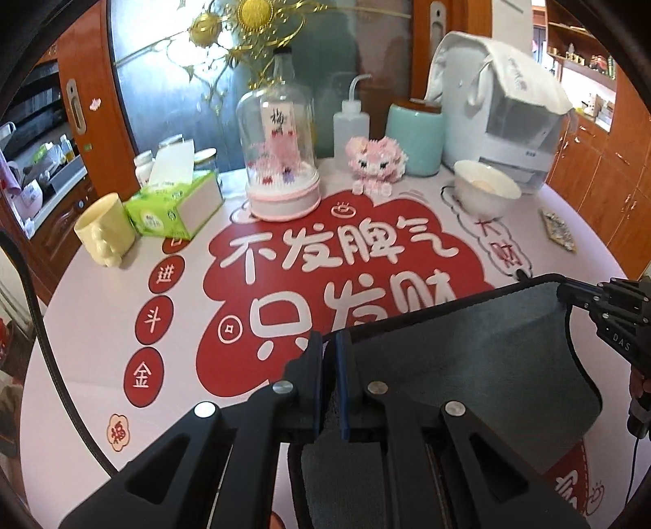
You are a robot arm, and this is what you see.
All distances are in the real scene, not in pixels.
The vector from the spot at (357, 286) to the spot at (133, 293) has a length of 28 cm.
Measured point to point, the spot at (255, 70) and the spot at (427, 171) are 38 cm apart.
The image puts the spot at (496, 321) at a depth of 20 cm.
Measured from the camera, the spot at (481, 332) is 19 cm away.
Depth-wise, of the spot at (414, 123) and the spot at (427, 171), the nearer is the spot at (414, 123).
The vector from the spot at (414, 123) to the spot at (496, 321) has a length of 33 cm.
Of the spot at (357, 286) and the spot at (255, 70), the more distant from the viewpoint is the spot at (255, 70).
